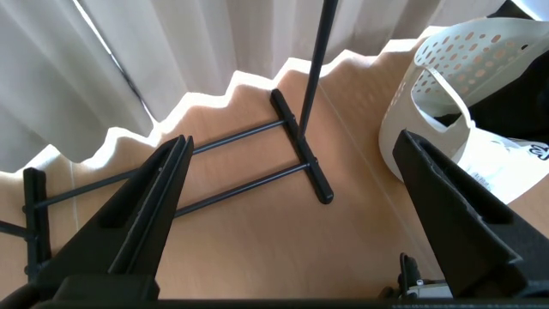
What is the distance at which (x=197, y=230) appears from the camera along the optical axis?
0.77m

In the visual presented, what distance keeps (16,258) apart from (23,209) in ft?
0.42

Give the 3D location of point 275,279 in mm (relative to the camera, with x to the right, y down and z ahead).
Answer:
(8, 321, 716)

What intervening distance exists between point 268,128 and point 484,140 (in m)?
0.57

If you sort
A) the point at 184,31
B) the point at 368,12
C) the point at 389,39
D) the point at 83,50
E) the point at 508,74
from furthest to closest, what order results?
the point at 389,39, the point at 368,12, the point at 508,74, the point at 184,31, the point at 83,50

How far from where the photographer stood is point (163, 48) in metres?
0.70

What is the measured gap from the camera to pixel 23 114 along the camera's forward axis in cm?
63.7

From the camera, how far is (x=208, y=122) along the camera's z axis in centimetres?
92.6

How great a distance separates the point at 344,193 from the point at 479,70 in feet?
1.74

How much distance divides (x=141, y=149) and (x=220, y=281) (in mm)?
466

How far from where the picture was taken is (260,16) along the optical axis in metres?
0.72

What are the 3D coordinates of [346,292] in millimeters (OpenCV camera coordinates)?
(187, 349, 703)

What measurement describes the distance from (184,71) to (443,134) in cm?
67.1

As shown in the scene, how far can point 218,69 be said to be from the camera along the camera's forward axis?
800mm

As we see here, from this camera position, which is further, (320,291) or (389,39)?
(389,39)

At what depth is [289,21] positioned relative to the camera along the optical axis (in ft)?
2.57

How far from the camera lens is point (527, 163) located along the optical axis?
50.0 cm

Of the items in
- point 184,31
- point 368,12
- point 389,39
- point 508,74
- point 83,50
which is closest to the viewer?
point 83,50

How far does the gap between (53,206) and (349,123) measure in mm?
929

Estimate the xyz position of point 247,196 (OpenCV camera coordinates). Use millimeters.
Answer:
(-73, 125, 816)

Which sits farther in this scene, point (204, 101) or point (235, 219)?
point (204, 101)

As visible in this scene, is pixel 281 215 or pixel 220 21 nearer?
pixel 220 21

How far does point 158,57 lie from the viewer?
2.331 ft
